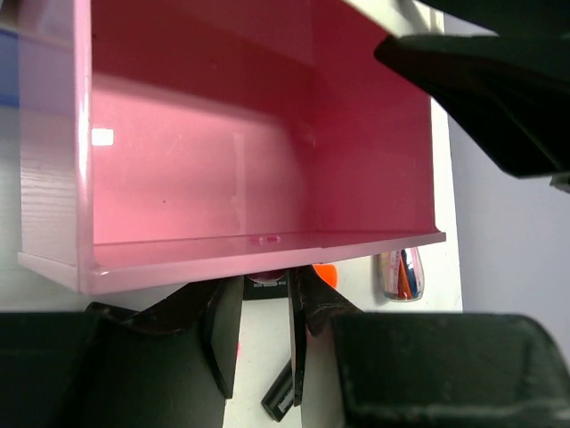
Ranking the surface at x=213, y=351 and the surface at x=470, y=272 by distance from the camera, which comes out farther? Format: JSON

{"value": "surface at x=470, y=272"}

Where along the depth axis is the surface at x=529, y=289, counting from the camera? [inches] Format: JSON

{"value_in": 22.7}

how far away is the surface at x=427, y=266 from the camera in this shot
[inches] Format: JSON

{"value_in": 20.3}

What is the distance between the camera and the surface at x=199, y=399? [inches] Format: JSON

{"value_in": 2.8}

